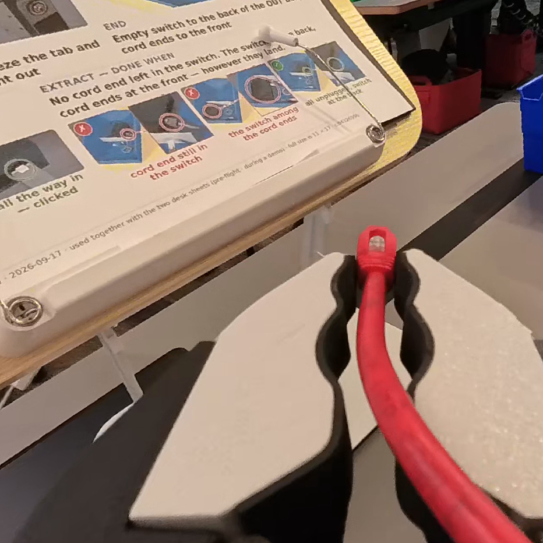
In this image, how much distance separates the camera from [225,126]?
10.36 inches

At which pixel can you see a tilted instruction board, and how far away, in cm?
(108,77), 26.0 cm

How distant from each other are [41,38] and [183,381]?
229 millimetres

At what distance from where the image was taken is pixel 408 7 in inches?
80.41

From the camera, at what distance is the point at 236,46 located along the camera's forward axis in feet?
0.944

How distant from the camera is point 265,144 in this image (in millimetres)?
262

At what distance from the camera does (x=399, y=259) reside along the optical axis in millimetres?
129

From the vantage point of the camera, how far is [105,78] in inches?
10.18

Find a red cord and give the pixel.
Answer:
(423, 452)

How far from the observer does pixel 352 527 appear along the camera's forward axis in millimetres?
261

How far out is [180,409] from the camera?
8.3 centimetres

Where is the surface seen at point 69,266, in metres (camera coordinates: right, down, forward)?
(-0.077, -0.001, 0.215)

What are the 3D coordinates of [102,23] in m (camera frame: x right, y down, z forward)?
(-0.079, -0.124, 0.270)

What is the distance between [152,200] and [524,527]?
8.26 inches
